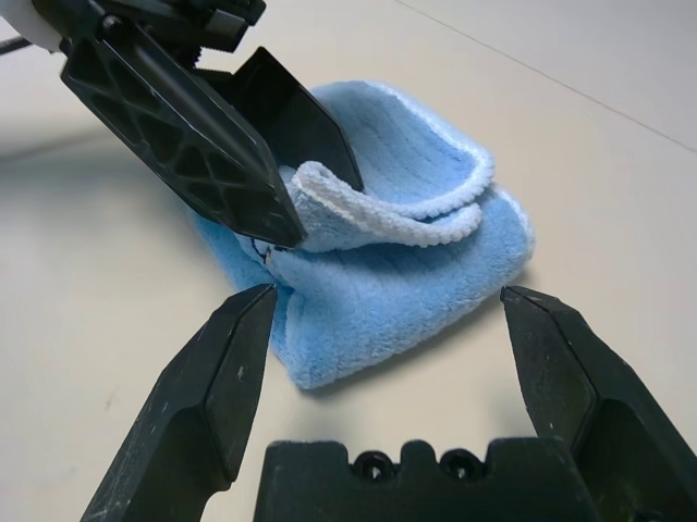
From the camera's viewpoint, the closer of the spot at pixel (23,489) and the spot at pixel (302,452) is the spot at pixel (302,452).
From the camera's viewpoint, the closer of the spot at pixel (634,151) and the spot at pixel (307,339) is the spot at pixel (307,339).
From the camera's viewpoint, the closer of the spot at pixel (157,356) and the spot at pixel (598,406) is the spot at pixel (598,406).
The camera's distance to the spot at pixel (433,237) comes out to 18 centimeters.
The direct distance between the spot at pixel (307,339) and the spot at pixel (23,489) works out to 11 centimeters.
